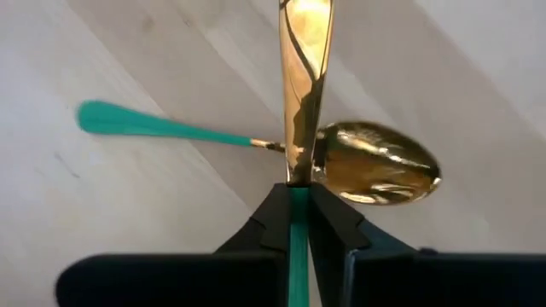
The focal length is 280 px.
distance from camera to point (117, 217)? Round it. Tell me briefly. Depth: 7 inches.
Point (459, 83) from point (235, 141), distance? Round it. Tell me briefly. Close to 5 inches.
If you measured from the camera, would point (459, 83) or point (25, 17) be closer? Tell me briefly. Pretty sure it's point (459, 83).
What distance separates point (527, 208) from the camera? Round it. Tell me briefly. Point (527, 208) sits about 6 inches away.
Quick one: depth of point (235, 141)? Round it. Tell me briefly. It's roughly 6 inches from the lens.
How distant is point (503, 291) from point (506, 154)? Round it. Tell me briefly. The distance is about 6 inches.
